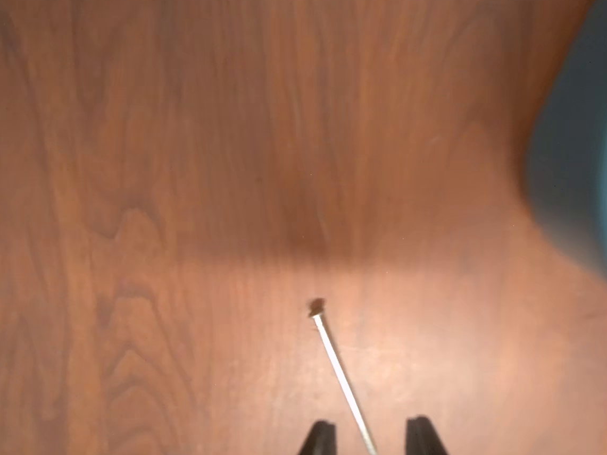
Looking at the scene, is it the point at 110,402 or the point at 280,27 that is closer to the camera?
the point at 280,27

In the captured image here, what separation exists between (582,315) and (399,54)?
0.441 feet

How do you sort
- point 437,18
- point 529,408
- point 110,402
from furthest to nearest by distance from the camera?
point 110,402
point 529,408
point 437,18

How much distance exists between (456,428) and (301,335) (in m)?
0.084

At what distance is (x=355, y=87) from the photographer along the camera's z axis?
0.451ft

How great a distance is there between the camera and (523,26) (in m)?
0.124

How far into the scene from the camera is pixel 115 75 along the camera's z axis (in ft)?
0.489

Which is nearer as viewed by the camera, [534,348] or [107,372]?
[534,348]

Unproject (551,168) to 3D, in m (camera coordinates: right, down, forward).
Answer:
(0.080, -0.018, 0.101)

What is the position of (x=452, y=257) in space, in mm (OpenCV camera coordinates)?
(64, 12, 144)

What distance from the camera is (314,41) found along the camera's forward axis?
137 millimetres

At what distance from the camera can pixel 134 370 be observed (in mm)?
171

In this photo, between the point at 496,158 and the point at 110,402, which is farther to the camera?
the point at 110,402

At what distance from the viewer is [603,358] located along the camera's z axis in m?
0.143

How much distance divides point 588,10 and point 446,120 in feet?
0.222

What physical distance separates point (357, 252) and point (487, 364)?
7.8 centimetres

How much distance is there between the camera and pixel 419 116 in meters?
0.136

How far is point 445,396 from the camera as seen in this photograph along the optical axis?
15.6cm

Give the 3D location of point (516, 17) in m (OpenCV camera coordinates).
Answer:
(0.083, -0.077, 0.124)

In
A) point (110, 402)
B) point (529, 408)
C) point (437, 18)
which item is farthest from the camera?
point (110, 402)

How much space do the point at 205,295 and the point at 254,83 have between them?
8.3 cm

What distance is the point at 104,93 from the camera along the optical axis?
0.151 m

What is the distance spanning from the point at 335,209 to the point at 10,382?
152 mm
